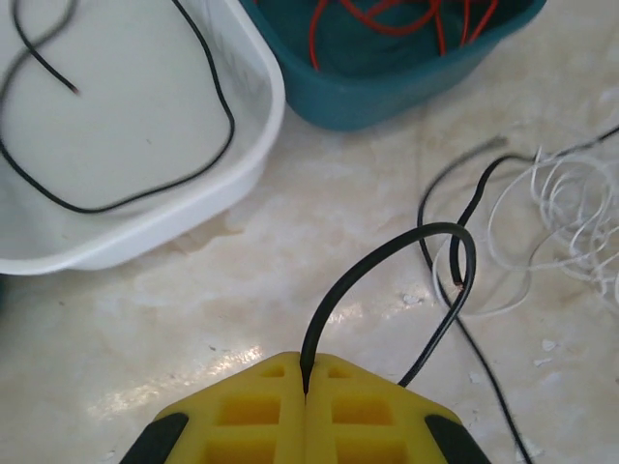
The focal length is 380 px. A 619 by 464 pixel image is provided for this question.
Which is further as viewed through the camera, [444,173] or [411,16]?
[411,16]

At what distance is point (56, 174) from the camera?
224 mm

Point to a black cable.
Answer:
[383,249]

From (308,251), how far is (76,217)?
13.6 cm

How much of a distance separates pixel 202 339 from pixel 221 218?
6.9 centimetres

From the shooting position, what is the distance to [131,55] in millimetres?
246

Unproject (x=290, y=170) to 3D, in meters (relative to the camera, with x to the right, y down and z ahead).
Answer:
(-0.008, -0.040, 0.234)

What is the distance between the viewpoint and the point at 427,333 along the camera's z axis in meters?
0.214

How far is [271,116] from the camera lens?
0.170 metres

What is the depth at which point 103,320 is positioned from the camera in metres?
0.207

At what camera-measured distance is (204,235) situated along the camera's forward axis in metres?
0.222

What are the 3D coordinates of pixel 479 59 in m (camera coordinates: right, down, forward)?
(0.098, -0.098, 0.210)

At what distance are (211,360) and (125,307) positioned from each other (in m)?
0.056

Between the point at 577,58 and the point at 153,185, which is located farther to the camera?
the point at 577,58

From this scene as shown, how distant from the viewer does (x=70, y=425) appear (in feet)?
0.635

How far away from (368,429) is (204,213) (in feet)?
0.495

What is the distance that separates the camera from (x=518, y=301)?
221mm

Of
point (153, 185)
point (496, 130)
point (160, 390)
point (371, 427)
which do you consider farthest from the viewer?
point (496, 130)
